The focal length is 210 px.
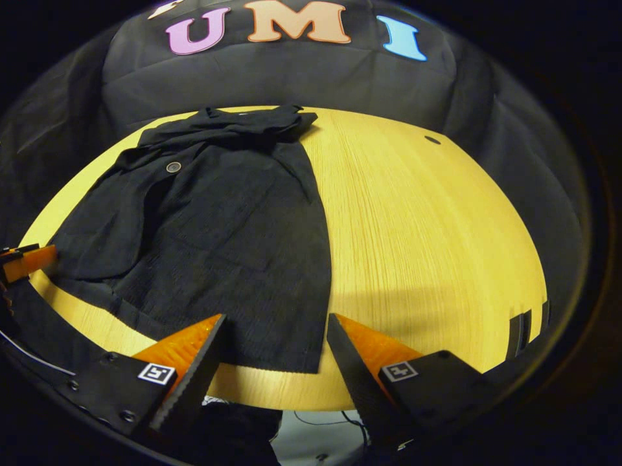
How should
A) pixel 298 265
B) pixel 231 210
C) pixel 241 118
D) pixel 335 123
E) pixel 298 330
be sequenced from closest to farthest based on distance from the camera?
pixel 298 330 → pixel 298 265 → pixel 231 210 → pixel 241 118 → pixel 335 123

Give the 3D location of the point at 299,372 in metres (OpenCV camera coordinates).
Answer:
(-0.003, 0.103, 0.112)

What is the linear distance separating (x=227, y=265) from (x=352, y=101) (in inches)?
30.73

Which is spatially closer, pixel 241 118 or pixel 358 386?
pixel 358 386

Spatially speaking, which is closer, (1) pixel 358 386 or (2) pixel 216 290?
(1) pixel 358 386

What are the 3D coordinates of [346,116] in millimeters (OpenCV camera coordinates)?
(118, -375, 524)

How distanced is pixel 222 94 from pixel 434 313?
94.0cm

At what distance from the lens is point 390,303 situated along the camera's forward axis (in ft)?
0.505

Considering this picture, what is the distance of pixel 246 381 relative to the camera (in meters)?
0.103

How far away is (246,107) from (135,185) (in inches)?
21.58

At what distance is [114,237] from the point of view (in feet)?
0.484

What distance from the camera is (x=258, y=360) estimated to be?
11.3cm

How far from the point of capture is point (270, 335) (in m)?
0.127

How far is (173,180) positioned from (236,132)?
0.128 m

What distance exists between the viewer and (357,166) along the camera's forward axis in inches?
11.65

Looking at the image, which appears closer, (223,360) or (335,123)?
(223,360)

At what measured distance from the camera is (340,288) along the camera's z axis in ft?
0.523

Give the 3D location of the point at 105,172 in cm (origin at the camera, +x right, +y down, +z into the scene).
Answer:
(-32.8, -13.2, 21.5)

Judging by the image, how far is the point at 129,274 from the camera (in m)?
0.131

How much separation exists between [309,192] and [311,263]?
3.92 inches

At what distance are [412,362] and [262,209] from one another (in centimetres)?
19.2

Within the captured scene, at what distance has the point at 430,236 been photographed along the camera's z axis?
21.1 centimetres

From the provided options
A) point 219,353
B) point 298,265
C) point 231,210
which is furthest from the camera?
point 231,210
